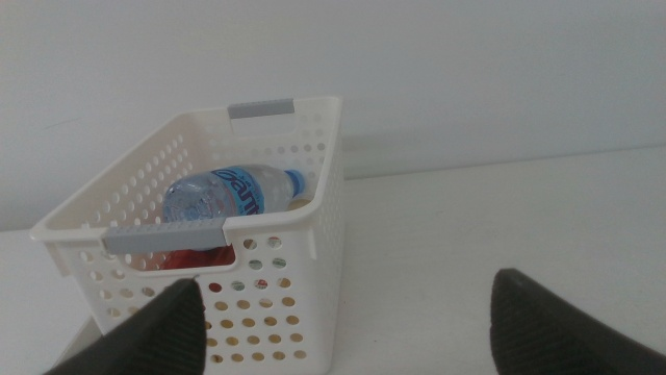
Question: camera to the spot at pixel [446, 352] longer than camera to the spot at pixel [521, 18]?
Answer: nope

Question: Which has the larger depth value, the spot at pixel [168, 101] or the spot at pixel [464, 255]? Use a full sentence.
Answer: Of the spot at pixel [168, 101] and the spot at pixel [464, 255], the camera is farther from the spot at pixel [168, 101].

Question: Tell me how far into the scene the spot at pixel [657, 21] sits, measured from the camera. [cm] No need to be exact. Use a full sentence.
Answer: Relative to the camera, the spot at pixel [657, 21] sits at a depth of 57 centimeters.

